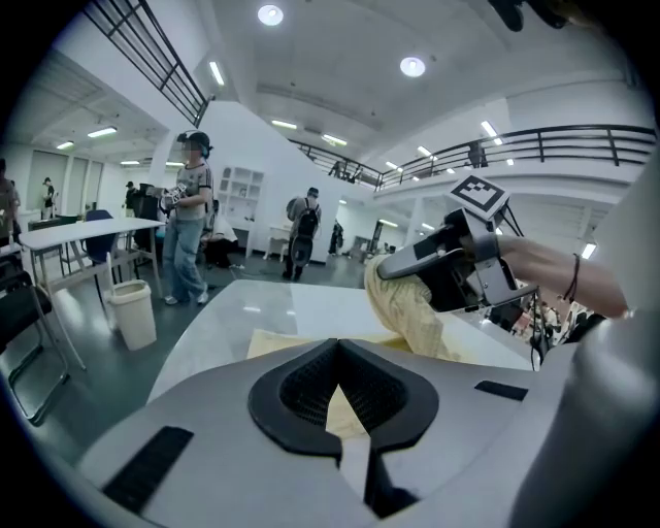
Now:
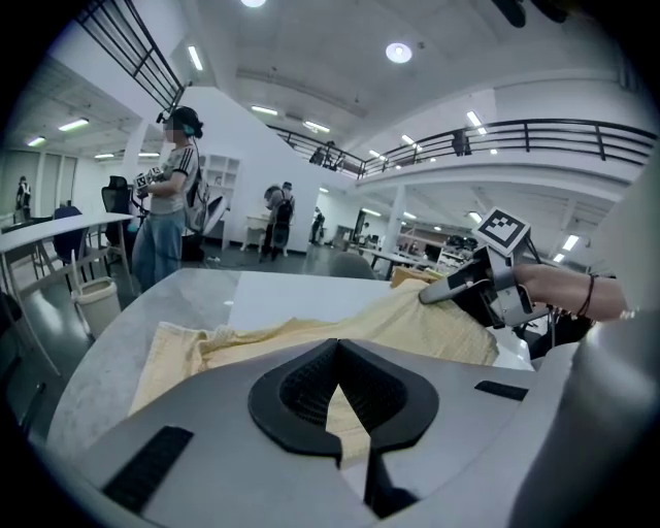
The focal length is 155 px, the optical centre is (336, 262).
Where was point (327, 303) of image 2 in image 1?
[367, 314]
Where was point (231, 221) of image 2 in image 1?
[255, 231]
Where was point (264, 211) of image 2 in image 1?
[286, 222]
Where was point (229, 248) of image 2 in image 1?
[252, 256]
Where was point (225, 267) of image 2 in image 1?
[249, 275]
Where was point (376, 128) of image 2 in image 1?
[393, 140]
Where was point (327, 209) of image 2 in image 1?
[346, 221]
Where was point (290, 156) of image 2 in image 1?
[310, 169]
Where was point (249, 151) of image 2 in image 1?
[272, 164]
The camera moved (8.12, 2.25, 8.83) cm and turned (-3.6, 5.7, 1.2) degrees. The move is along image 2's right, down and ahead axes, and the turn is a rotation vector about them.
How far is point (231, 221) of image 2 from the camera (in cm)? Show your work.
Match in image 1: (255, 231)
Lens distortion: too large to triangulate
Depth by eye: about 304.8 cm
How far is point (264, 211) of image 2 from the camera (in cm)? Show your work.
Match in image 1: (286, 222)
Lens distortion: small
Corrected for the turn = (286, 222) rotated by (3.6, -5.7, -1.2) degrees = (266, 211)
Parallax in x = 266 - 264 = 2 px, too small to triangulate
Depth by eye: about 335.3 cm
